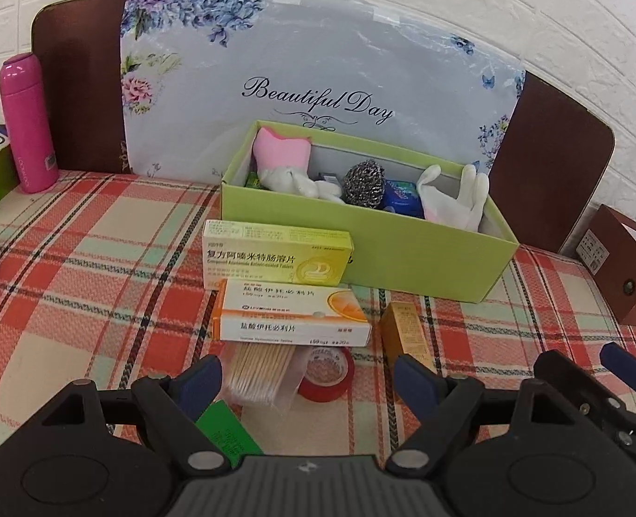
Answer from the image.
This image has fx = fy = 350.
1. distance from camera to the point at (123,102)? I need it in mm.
356
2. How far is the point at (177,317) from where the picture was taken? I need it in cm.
27
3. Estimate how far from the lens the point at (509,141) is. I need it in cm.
39
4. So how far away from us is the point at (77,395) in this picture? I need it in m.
0.07
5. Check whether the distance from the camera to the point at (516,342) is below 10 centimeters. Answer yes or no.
No
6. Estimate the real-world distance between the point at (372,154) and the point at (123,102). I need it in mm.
323
